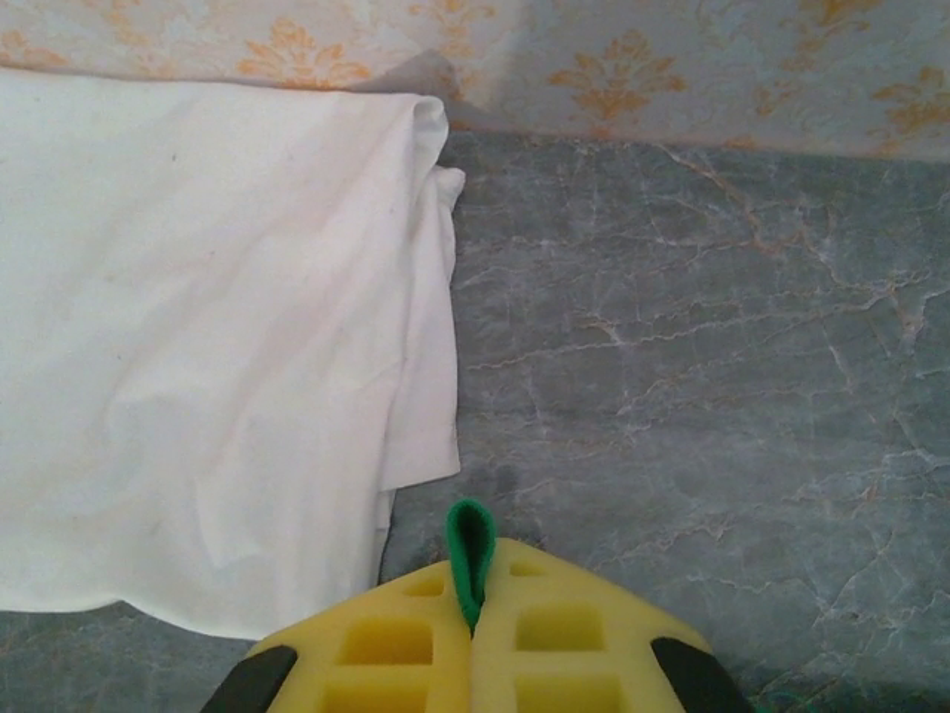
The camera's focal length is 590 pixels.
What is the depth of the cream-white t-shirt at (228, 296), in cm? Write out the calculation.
True span ≈ 24.2 cm
Opposite edges: (224, 636), (232, 86)
Span in the image = √((232 − 224)² + (636 − 86)²) = 550 px
Distance = focal length × true span ÷ span in the image = 590 × 24.2 ÷ 550 = 26.0 cm
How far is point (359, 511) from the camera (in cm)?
23.8
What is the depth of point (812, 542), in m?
0.25
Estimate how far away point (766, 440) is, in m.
0.26
